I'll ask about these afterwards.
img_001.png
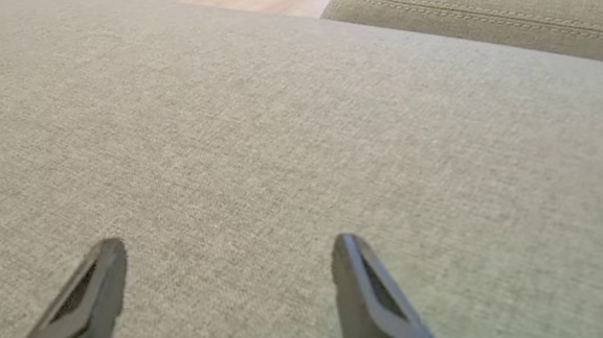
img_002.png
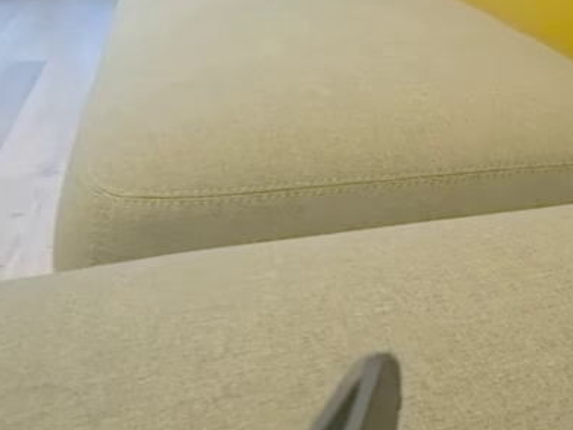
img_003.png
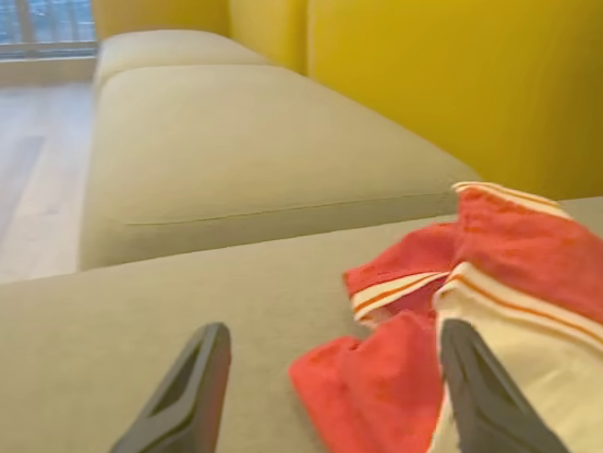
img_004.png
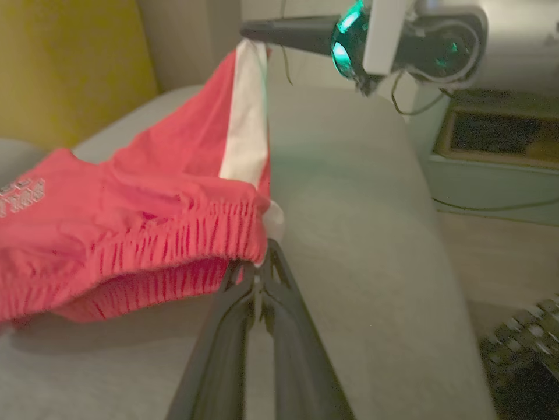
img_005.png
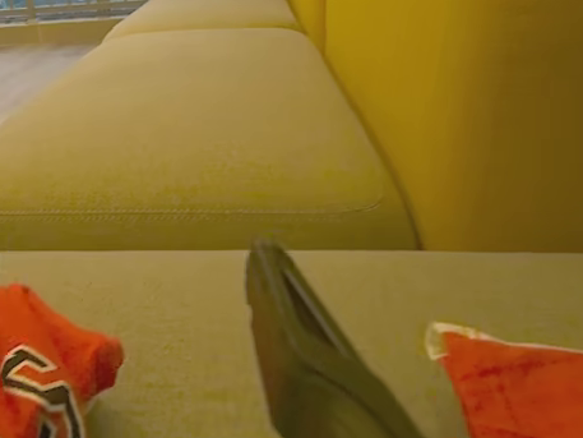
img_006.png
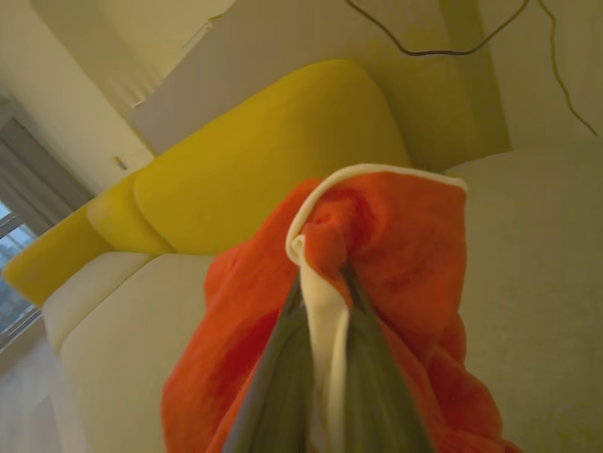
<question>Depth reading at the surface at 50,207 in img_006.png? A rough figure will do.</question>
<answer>about 300 centimetres</answer>
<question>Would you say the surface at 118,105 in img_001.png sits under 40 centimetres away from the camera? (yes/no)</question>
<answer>yes</answer>
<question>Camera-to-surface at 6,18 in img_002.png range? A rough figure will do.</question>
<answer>about 302 centimetres</answer>
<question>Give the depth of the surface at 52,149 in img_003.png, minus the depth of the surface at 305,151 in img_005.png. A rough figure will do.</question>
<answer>141 centimetres</answer>
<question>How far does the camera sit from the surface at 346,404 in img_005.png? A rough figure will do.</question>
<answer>about 8 centimetres</answer>
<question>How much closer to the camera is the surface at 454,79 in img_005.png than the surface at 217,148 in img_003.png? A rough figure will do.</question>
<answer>17 centimetres</answer>
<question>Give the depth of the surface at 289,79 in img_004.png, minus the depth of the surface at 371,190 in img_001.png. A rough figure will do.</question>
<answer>75 centimetres</answer>
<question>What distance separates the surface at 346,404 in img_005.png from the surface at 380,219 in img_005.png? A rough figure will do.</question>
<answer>about 62 centimetres</answer>
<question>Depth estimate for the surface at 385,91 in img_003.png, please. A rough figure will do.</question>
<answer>about 117 centimetres</answer>
